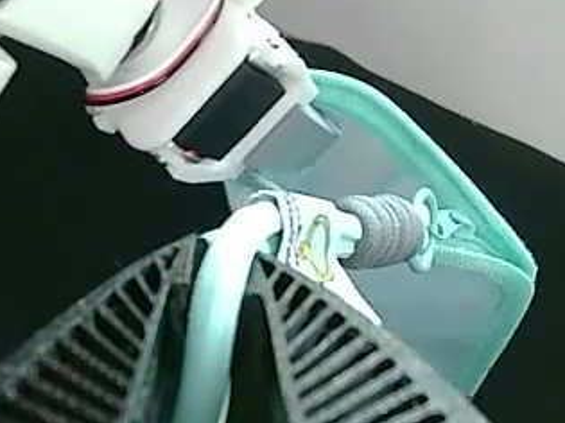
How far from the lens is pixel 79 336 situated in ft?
0.358

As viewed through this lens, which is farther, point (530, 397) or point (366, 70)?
point (366, 70)

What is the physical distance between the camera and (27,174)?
0.609 meters

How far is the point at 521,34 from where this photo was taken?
56.0 centimetres

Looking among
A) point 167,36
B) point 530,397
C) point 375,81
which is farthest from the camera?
point 375,81

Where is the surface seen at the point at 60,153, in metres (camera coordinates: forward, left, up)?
(0.626, 0.173, 0.045)

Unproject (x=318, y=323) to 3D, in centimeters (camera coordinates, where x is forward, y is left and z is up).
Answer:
(11.4, -0.5, -1.5)

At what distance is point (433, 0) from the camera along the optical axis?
586 millimetres

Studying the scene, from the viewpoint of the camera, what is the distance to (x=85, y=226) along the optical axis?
22.63 inches

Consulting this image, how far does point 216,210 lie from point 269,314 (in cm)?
47.7

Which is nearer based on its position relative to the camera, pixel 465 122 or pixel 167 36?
pixel 167 36

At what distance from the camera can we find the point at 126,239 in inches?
22.34

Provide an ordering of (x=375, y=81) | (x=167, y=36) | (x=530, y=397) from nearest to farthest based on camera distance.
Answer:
(x=167, y=36) < (x=530, y=397) < (x=375, y=81)

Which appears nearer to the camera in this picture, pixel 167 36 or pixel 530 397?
pixel 167 36

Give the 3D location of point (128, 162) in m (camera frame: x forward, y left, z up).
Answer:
(0.621, 0.119, 0.038)

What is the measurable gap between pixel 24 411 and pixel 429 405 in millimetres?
47

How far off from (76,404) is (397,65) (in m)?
0.578

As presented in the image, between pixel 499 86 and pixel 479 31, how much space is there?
0.151 feet

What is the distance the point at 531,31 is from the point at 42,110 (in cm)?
38.2

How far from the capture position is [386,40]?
63.8 cm

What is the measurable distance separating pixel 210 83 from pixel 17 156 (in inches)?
16.65

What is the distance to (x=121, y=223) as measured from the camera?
1.897 ft

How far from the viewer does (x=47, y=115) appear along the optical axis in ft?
2.132
